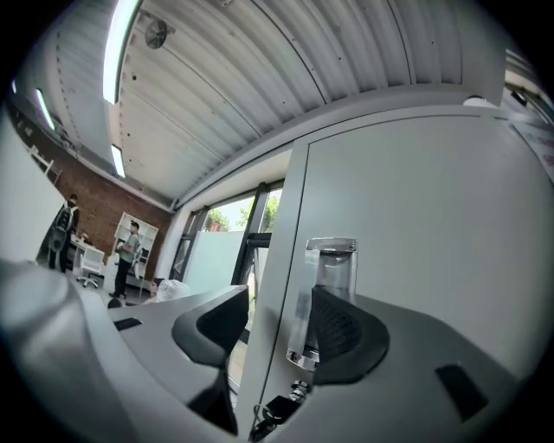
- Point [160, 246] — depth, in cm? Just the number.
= 298.5
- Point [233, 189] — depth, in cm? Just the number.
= 179.7
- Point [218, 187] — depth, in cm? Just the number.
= 181.6
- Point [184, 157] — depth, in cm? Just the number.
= 169.0
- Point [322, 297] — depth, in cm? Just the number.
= 7.5
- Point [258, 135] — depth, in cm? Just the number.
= 125.2
